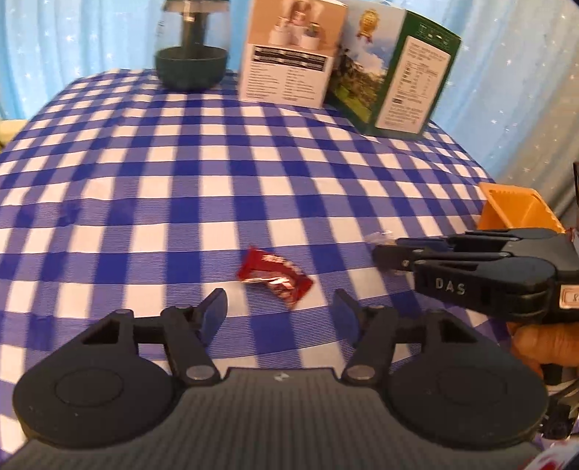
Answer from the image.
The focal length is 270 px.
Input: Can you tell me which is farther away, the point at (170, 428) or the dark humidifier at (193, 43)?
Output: the dark humidifier at (193, 43)
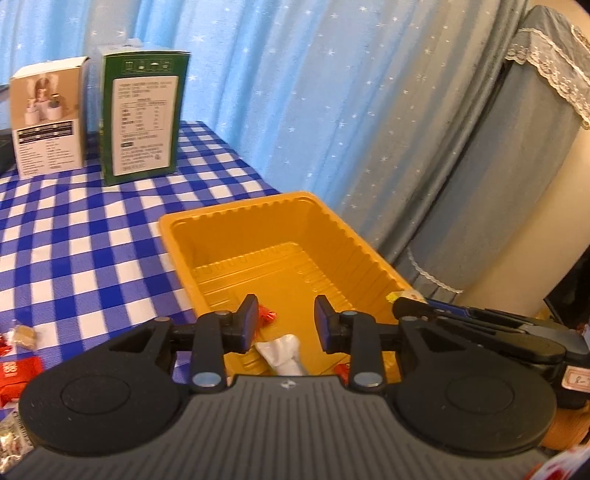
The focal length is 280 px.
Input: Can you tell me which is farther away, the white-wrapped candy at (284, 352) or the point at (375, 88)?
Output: the point at (375, 88)
